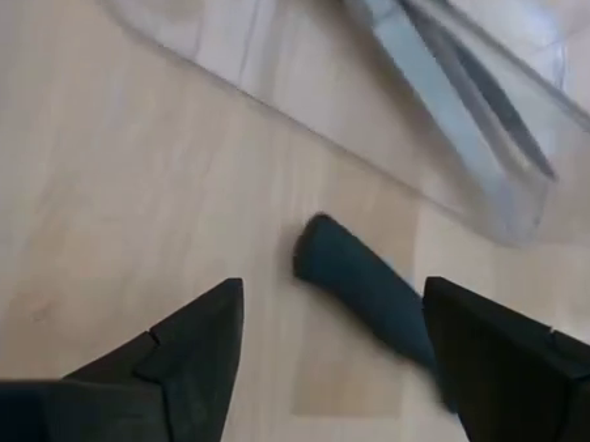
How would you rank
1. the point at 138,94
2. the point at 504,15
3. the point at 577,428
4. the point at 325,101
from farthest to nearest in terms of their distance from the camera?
the point at 504,15, the point at 325,101, the point at 138,94, the point at 577,428

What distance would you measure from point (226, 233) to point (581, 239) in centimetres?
21.5

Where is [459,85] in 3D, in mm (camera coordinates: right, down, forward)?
(83, -68, 211)

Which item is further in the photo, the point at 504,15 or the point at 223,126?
the point at 504,15

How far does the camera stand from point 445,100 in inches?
8.17

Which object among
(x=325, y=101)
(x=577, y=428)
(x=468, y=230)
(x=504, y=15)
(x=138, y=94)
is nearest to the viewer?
(x=577, y=428)

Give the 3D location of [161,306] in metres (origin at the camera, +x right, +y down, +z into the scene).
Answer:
(-0.046, 0.029, 0.143)

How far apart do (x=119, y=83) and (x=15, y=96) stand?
0.108ft

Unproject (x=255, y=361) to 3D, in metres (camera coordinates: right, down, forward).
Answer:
(-0.014, 0.052, 0.155)

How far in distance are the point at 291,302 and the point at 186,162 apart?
67mm

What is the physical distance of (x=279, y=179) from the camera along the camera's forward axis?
0.565ft

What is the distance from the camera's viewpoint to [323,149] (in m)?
0.185

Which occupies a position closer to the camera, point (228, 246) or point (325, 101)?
point (228, 246)

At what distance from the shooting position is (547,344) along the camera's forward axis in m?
0.069

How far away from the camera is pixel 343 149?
18.9 centimetres

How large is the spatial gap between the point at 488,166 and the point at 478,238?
0.039 m

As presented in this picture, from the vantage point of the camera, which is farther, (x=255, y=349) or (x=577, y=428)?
(x=255, y=349)

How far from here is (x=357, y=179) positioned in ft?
0.624

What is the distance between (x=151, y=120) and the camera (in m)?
0.152

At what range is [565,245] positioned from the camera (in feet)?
0.815

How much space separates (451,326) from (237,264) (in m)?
0.088

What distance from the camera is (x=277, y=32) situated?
18.4 cm

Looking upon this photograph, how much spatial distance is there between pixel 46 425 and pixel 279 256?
132mm
